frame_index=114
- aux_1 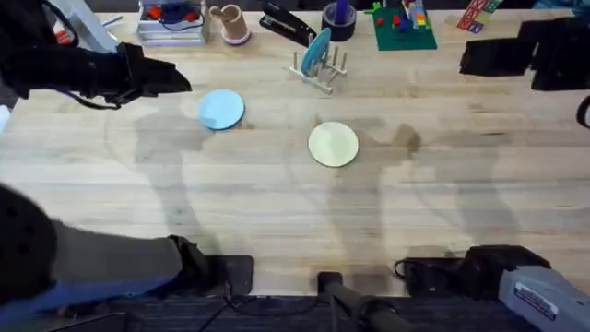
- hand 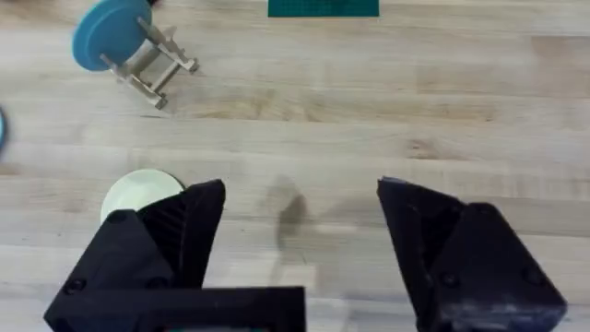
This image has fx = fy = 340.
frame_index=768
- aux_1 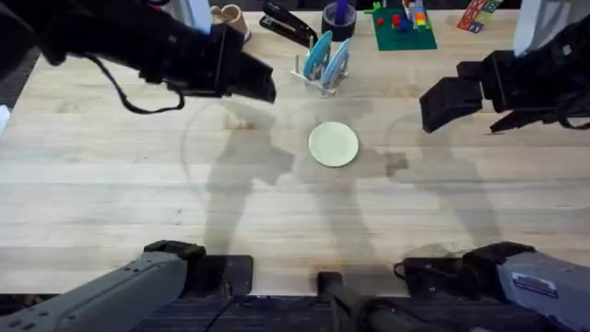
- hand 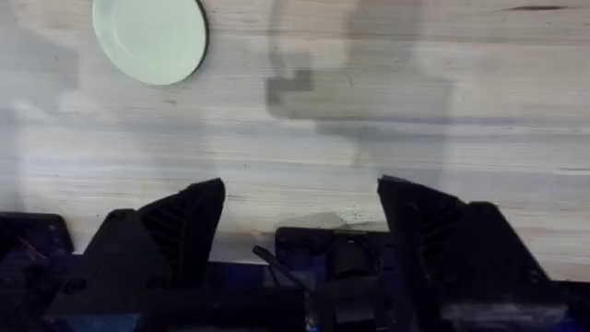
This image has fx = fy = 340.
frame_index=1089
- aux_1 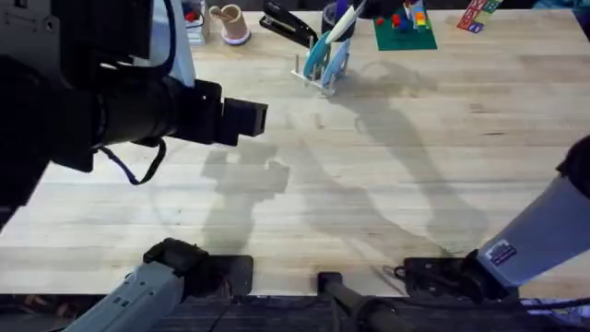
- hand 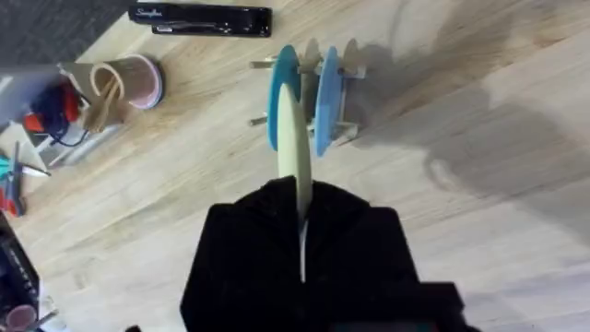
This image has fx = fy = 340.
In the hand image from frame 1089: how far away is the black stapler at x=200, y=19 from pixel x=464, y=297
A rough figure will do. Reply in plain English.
Between pixel x=464, y=297 and the black stapler at x=200, y=19, the distance is 47 cm.
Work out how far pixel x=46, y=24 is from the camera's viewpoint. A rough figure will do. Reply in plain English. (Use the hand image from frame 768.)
From where the picture was taken, pixel x=46, y=24 is about 35 cm away.
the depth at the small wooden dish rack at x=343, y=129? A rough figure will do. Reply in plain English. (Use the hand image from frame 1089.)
The camera sees the small wooden dish rack at x=343, y=129 at a depth of 41 cm.
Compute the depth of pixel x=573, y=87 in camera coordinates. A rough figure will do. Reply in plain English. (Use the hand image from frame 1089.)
The camera is separated from pixel x=573, y=87 by 32 cm.
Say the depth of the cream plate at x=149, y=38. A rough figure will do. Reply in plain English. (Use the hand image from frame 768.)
The scene depth at the cream plate at x=149, y=38 is 35 cm.
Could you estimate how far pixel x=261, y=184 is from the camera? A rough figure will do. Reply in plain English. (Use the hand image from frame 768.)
Looking through the camera, pixel x=261, y=184 is about 43 cm away.
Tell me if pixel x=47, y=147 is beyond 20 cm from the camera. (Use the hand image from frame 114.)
Yes
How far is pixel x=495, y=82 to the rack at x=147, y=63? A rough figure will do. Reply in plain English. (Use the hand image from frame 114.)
As the crow flies, pixel x=495, y=82 to the rack at x=147, y=63 is 48 cm.
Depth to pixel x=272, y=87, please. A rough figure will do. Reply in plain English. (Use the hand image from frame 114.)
Pixel x=272, y=87 sits 47 cm from the camera.
